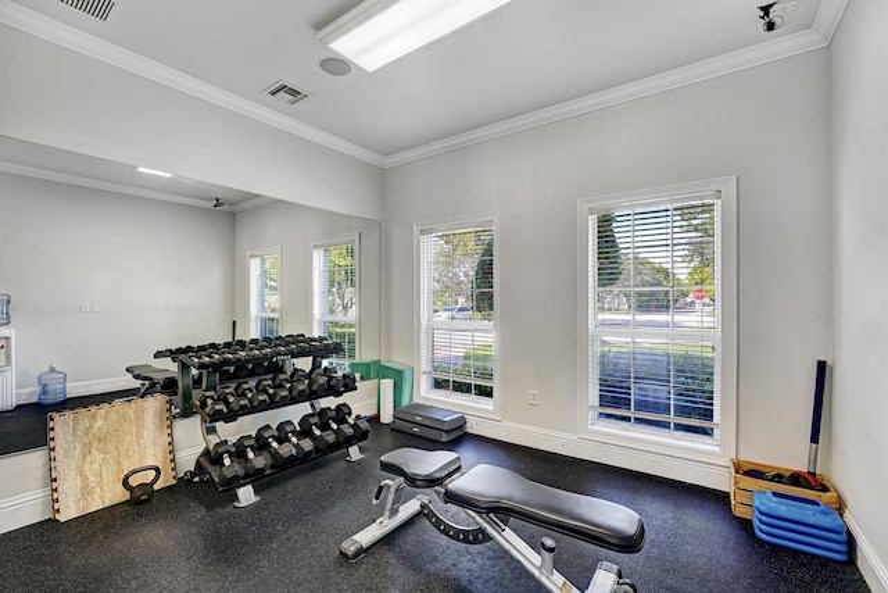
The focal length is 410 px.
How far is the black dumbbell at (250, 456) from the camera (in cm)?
261.2
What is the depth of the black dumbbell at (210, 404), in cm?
268.9
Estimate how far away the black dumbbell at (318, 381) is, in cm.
318.8
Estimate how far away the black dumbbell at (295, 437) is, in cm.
281.2
